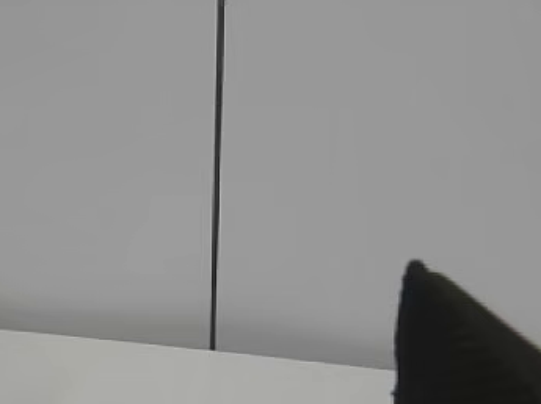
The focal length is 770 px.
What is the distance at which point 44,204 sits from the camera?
53.3cm

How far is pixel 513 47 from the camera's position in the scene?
18.57 inches

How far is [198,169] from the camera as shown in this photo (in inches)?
20.29

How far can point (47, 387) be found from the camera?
0.503m

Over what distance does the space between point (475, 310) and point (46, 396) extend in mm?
436

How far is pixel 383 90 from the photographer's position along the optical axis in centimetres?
48.6

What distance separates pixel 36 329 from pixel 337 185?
254 mm

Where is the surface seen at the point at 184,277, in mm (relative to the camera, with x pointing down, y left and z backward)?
(54, 62, -550)

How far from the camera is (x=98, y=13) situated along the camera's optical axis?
18.71 inches

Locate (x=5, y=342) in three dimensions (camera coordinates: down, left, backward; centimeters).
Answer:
(10.1, 19.0, -54.6)

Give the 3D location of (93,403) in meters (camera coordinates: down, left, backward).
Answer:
(0.128, 0.113, -0.491)

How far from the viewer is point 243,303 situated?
555 millimetres

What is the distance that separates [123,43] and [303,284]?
0.207m

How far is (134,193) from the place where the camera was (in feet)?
1.724

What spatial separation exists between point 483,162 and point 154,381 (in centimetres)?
25.6

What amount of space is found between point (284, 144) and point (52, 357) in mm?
218

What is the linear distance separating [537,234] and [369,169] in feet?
0.378

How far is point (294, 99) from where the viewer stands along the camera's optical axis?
49.2 cm
